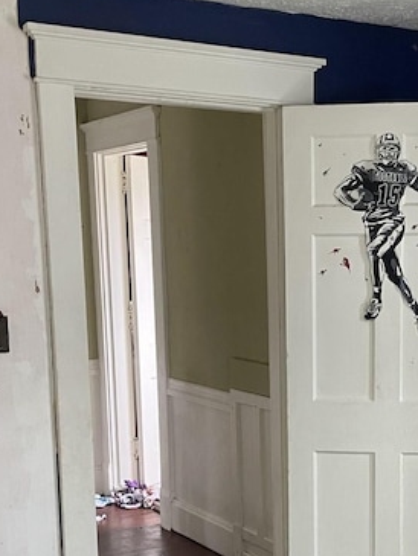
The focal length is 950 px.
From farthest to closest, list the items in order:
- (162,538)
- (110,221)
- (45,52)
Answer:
(110,221) → (162,538) → (45,52)

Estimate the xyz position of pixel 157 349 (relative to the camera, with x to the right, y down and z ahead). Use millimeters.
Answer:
(-287, 411, 5481)

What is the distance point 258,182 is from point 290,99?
2.05 feet

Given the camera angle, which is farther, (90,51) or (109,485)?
(109,485)

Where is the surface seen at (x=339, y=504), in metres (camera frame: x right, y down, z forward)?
(0.54, 0.94, 3.85)

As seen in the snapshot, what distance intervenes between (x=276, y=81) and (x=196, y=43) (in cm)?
38

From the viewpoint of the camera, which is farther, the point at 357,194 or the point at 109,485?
the point at 109,485

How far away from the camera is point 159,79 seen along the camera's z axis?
3670mm

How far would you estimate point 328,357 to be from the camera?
3849 mm

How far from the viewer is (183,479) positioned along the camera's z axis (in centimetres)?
528

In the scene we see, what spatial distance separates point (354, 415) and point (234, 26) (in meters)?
1.60

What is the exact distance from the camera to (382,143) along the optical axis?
3.78 metres

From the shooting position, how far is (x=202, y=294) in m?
5.02

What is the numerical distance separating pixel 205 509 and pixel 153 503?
971mm

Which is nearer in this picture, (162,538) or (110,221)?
(162,538)

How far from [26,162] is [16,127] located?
4.7 inches

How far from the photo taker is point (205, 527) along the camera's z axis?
5.03 m

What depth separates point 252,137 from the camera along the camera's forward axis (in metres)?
4.53

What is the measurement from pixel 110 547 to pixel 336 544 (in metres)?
1.67

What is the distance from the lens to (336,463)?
3.85 metres

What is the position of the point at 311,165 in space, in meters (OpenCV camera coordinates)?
(0.41, -0.44, 3.84)

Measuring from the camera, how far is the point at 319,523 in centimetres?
387

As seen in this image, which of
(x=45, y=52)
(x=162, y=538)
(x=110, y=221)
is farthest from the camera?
(x=110, y=221)
